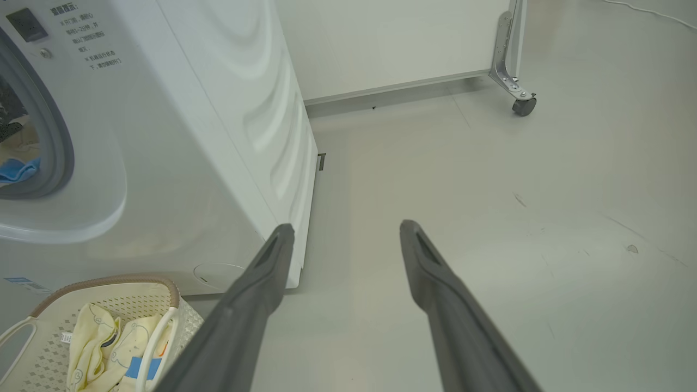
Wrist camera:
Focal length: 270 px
Give me the depth of the caster wheel at x=523, y=103. [millimetres]
about 742 millimetres
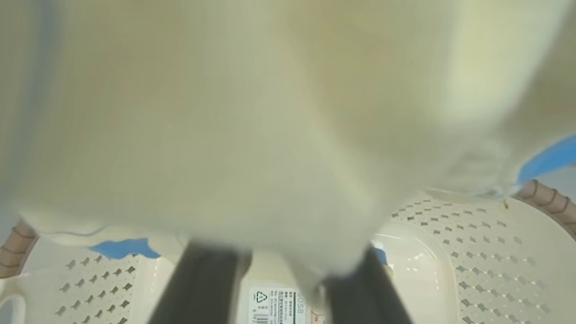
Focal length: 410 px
Give me the depth of the basket at x=482, y=263. [millimetres]
about 271 millimetres
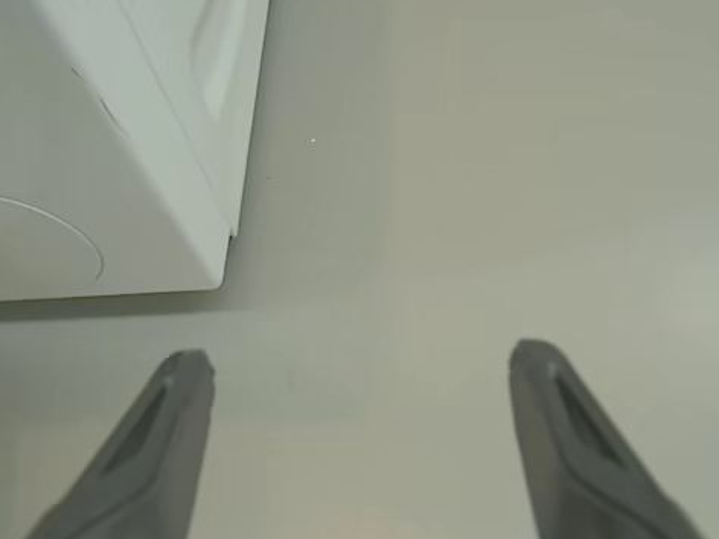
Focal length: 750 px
Give me the depth of the spot at x=377, y=244. [millimetres]
about 476 millimetres
